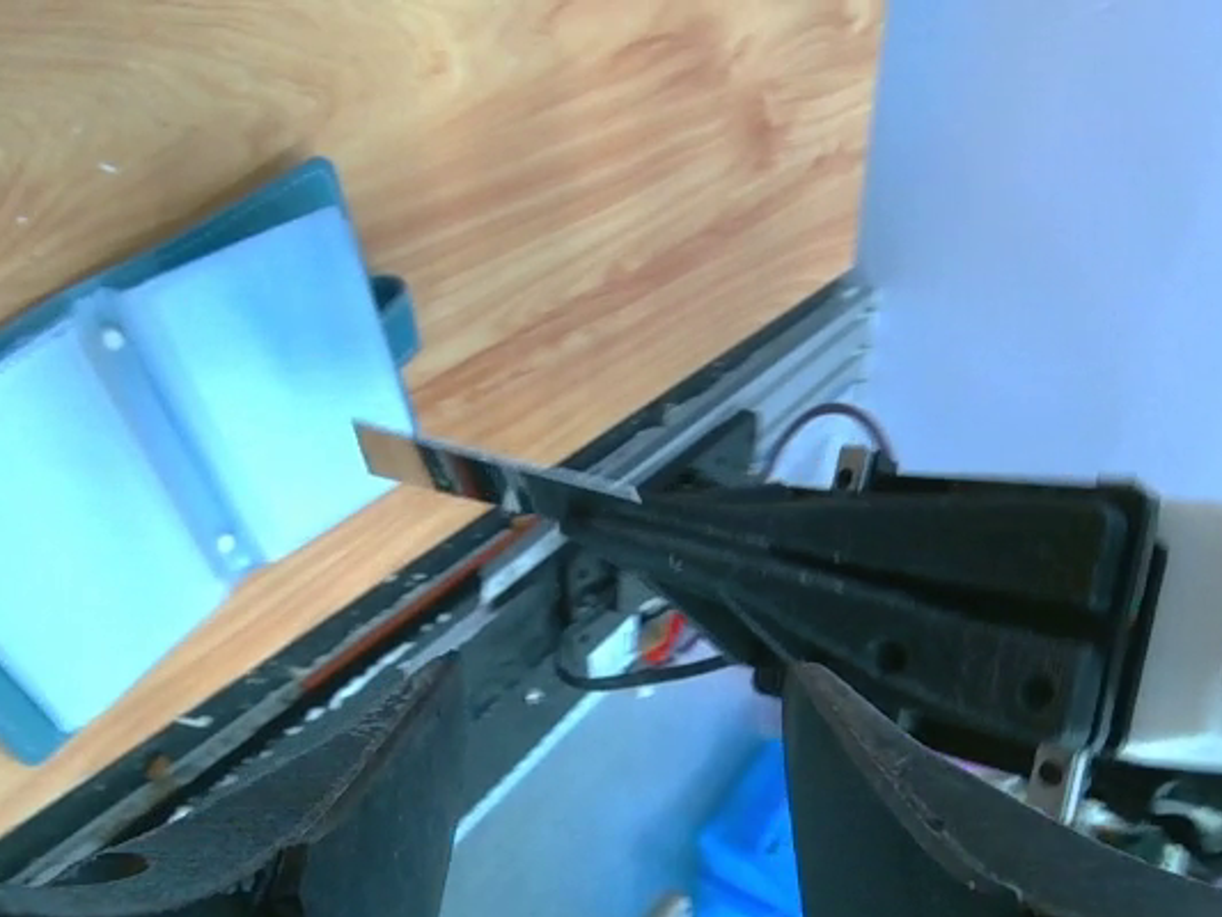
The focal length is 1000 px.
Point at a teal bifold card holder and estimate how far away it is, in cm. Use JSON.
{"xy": [44, 505], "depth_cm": 24.1}
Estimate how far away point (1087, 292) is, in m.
0.672
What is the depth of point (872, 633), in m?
0.226
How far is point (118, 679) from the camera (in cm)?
27.4
